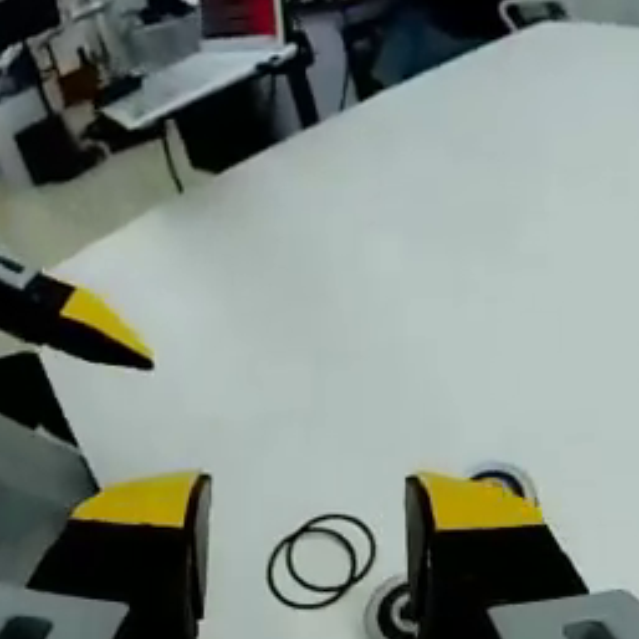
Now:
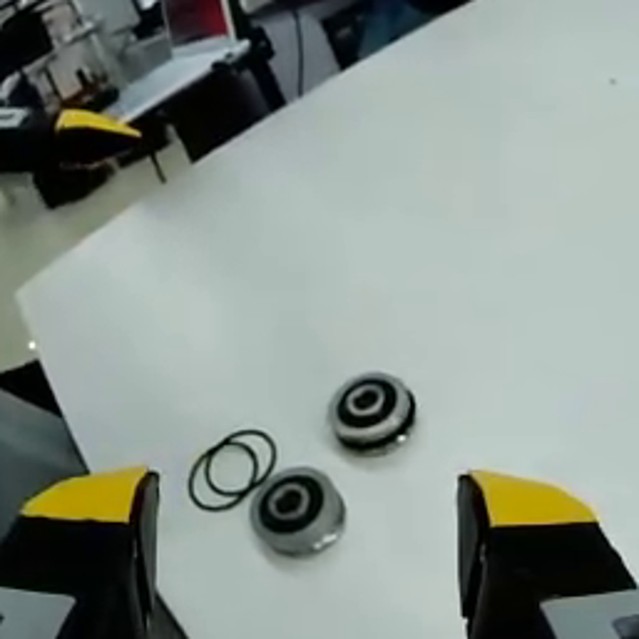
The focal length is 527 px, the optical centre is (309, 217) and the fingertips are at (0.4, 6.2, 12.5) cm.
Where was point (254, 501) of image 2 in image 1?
[367, 605]
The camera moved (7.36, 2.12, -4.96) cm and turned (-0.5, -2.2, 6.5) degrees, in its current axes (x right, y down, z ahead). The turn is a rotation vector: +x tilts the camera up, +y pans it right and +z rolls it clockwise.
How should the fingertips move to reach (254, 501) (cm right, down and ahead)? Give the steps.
Same point in image 1: (367, 605)
Lens distortion: too large to triangulate
Depth by eye ≈ 22.1 cm
Right of the camera ≈ -2.6 cm
Down from the camera ≈ 13.3 cm
From the fingertips = (right, down, depth) − fingertips = (-2.6, 13.3, 22.1) − (0.4, 6.2, 12.5) = (-3.0, 7.1, 9.6) cm
Between the fingers? no
